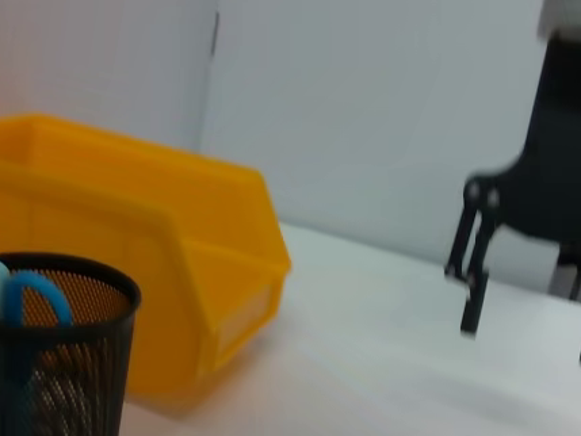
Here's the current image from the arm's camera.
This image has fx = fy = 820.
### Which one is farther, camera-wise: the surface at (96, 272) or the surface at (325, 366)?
The surface at (325, 366).

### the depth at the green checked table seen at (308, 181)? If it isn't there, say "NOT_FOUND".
NOT_FOUND

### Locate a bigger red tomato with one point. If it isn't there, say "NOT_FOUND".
NOT_FOUND

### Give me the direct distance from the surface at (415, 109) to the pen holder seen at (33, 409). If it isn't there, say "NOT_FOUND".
59.2 centimeters.

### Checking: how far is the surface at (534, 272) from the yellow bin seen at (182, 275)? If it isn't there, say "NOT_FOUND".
50.2 centimeters.

